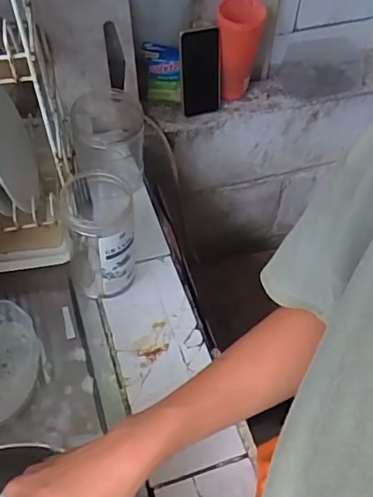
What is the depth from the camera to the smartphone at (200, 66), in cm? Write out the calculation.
Edge pixels: (199, 28), (203, 114)
Actual size across the line of sight ≈ 16.4 cm
Apparent size = sqrt((203 - 199)^2 + (114 - 28)^2) = 86 px
Focal length ≈ 500 px
Distance = focal length * actual size / apparent size = 500 * 16.4 / 86 = 95.3 cm
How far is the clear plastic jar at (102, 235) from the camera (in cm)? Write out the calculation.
Edge pixels: (91, 172), (112, 297)
Actual size across the line of sight ≈ 17.0 cm
Apparent size = sqrt((112 - 91)^2 + (297 - 172)^2) = 127 px
Distance = focal length * actual size / apparent size = 500 * 17.0 / 127 = 66.9 cm
